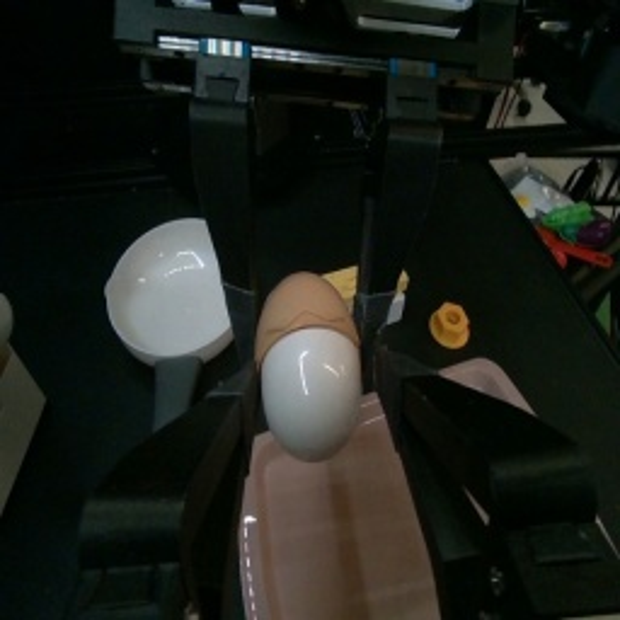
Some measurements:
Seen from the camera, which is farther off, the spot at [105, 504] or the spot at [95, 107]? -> The spot at [95, 107].
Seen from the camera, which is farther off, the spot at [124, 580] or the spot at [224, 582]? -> The spot at [224, 582].
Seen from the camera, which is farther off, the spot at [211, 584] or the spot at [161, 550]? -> The spot at [211, 584].
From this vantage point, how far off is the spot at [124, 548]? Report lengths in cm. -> The spot at [124, 548] sits about 7 cm away.
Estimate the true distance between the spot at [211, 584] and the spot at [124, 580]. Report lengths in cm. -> 4 cm
